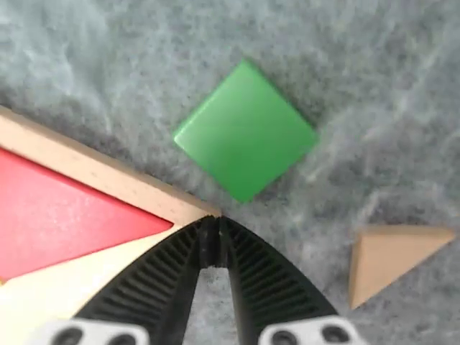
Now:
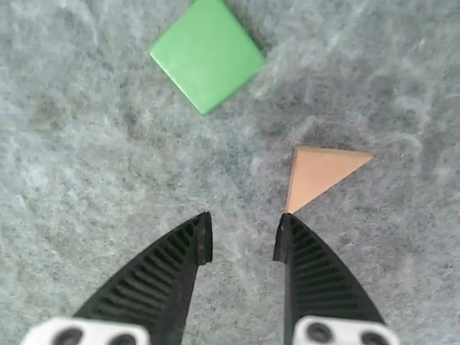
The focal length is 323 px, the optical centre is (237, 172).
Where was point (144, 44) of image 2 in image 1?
[165, 126]
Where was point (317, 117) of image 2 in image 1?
[380, 190]
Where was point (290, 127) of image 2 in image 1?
[348, 204]
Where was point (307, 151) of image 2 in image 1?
[375, 235]
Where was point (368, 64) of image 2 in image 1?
[444, 125]
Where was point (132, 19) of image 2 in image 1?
[150, 100]
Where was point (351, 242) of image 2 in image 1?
[428, 329]
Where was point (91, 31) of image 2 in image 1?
[103, 118]
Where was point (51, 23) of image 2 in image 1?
[56, 114]
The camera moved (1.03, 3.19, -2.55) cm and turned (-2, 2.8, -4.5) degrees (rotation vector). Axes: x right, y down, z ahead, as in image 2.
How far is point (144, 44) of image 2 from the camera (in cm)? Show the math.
Same point in image 1: (165, 126)
Lens distortion: small
With the camera's turn undone = (165, 126) rotated by (2, -2.8, 4.5) degrees = (152, 108)
Shift in y = 108 − 44 = 64 px
Pixels from centre = 108 − 172 = -64 px
Depth = (focal length × move down − pixels from centre × move ahead) / shift = (323 × 3.19 − (-64) × (-2.55)) / 64 = (1030.37 − 163.2) / 64 = 867.17 / 64 = 13.5 cm
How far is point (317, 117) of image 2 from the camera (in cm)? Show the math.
Same point in image 1: (380, 190)
Lens distortion: small
With the camera's turn undone = (380, 190) rotated by (2, -2.8, 4.5) degrees = (360, 189)
Shift in y = 189 − 117 = 72 px
Pixels from centre = 189 − 172 = 17 px
Depth = (focal length × move down − pixels from centre × move ahead) / shift = (323 × 3.19 − 17 × (-2.55)) / 72 = (1030.37 − (-43.35)) / 72 = 1073.72 / 72 = 14.9 cm
